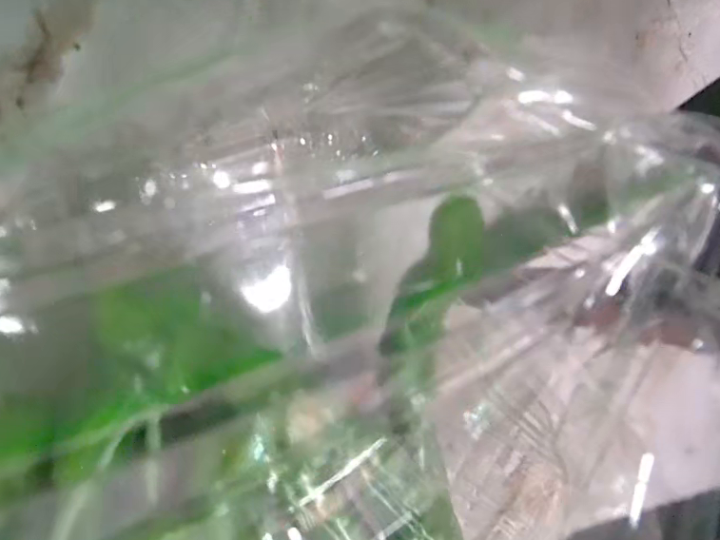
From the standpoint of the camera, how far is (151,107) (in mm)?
111

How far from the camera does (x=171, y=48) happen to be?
0.363 ft

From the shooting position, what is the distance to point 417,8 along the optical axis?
0.453ft

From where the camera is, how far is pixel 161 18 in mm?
108

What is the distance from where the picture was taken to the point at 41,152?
0.338ft

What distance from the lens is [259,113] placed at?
12.2 centimetres
